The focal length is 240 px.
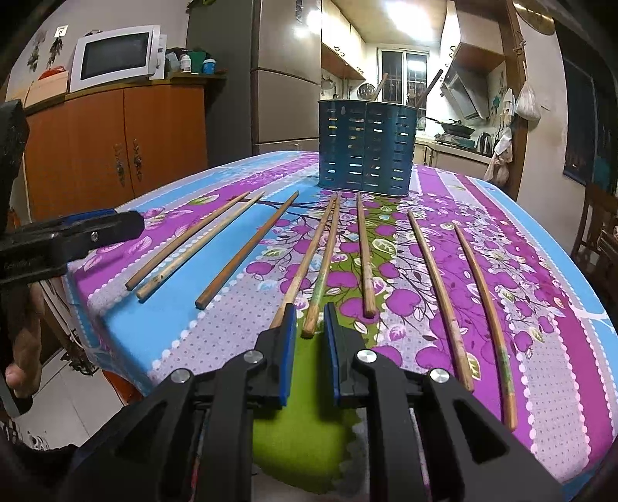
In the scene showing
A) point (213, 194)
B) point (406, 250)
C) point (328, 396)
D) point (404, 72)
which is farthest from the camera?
point (404, 72)

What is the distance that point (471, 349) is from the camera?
4.13 inches

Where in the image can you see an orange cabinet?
(116, 151)

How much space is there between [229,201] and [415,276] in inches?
10.08

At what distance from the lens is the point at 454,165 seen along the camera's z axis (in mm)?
1358

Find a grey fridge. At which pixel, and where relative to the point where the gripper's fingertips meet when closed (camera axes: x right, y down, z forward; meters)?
(286, 77), offset (-0.116, -0.886, 0.767)

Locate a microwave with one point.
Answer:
[114, 58]

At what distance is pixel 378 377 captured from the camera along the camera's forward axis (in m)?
0.067

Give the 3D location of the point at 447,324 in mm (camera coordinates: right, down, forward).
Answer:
(82, 41, 120)

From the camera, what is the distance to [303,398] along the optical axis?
9.1cm

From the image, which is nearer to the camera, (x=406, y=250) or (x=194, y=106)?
(x=406, y=250)

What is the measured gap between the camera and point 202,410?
0.200 ft

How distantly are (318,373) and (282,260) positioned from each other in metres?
0.102

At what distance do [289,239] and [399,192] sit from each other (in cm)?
20.9

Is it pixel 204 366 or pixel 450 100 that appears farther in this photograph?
pixel 450 100

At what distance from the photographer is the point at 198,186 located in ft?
1.330

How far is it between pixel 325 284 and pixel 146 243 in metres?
0.198

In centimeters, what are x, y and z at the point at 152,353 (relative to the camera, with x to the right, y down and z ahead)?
(-8.8, 5.5, 10.3)

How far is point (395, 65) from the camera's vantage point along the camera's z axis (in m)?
2.535

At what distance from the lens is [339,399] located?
6.5 centimetres
